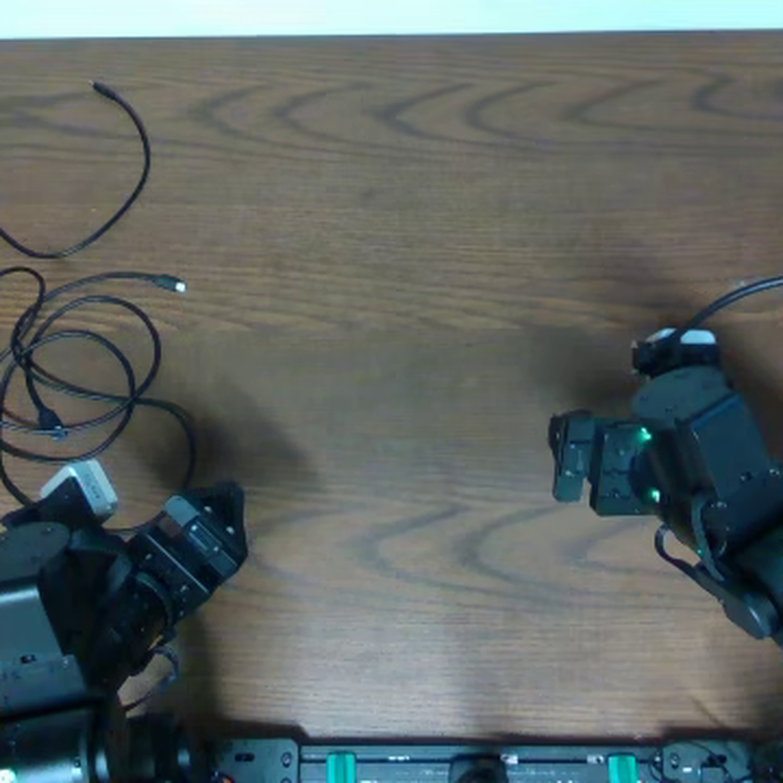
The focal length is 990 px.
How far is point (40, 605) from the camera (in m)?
0.541
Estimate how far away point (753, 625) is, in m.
0.538
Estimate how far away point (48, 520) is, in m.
0.594
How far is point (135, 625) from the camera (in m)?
0.636
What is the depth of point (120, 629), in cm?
62.4
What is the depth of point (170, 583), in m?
0.667
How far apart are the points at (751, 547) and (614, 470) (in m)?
0.148
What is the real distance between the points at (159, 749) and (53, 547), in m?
0.206
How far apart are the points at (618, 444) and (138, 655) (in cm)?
34.8
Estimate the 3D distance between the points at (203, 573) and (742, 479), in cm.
35.0
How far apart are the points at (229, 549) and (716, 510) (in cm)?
31.7
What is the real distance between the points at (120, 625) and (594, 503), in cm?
32.7
